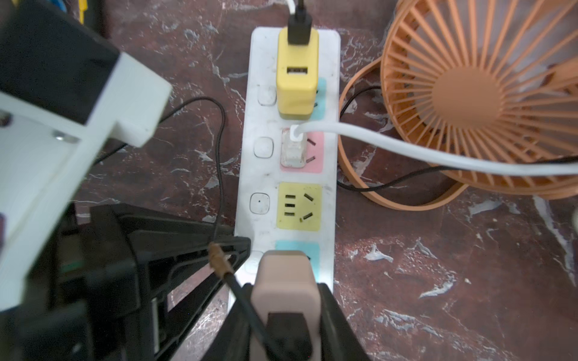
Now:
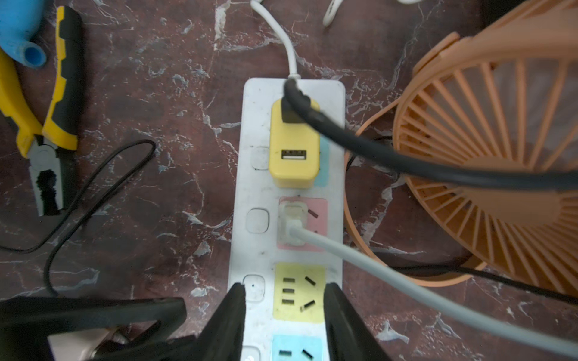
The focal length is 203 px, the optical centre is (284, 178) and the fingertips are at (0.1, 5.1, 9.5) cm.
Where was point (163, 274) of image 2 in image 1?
[177, 203]
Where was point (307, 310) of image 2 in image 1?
[305, 221]
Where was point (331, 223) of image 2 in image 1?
[327, 150]
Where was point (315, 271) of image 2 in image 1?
[313, 189]
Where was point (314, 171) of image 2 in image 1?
[314, 84]
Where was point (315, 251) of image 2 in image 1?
[314, 172]
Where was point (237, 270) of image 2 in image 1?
[246, 191]
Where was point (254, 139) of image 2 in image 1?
[261, 80]
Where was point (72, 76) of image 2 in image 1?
[92, 26]
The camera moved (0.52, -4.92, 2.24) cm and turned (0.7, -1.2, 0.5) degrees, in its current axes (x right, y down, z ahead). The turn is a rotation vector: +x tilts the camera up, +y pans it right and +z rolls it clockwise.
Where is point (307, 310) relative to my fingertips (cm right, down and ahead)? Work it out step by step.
Same point in image 1: (305, 221)
Lens distortion: small
With the camera's turn undone = (305, 221) rotated by (-0.7, 1.2, -0.5) degrees = (310, 224)
Disparity in y = 224 - 310 = -86 px
Pixels from centre = 224 - 178 = 46 px
Depth = (focal length × move down - pixels from centre × move ahead) / disparity = (203 × (-4.92) - 46 × 2.24) / (-86) = (-998.76 - 103.04) / (-86) = -1101.8 / (-86) = 12.8 cm
Right of the camera ≈ 1.4 cm
Down from the camera ≈ 7.8 cm
From the fingertips = (right, down, depth) - fingertips = (1.4, 7.8, 12.8) - (0.1, 5.1, 9.5) = (1.3, 2.7, 3.3) cm
If I closed now, would that point be between the fingertips? no
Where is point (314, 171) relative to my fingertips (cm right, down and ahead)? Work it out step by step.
Same point in image 1: (314, 84)
Lens distortion: small
With the camera's turn undone = (314, 84) rotated by (-0.7, 1.2, -0.5) degrees = (317, 86)
Disparity in y = 86 - 171 = -85 px
Pixels from centre = 86 - 178 = -92 px
Depth = (focal length × move down - pixels from centre × move ahead) / disparity = (203 × (-4.92) - (-92) × 2.24) / (-85) = (-998.76 - (-206.08)) / (-85) = -792.68 / (-85) = 9.3 cm
Right of the camera = (x - centre x) × depth / focal length = (314 - 284) × 9.3 / 203 = 1.4 cm
Down from the camera = (y - centre y) × depth / focal length = (171 - 178) × 9.3 / 203 = -0.3 cm
From the fingertips = (right, down, depth) - fingertips = (1.4, -0.3, 9.3) - (0.1, 5.1, 9.5) = (1.3, -5.4, -0.2) cm
If I closed now, would that point be between the fingertips? no
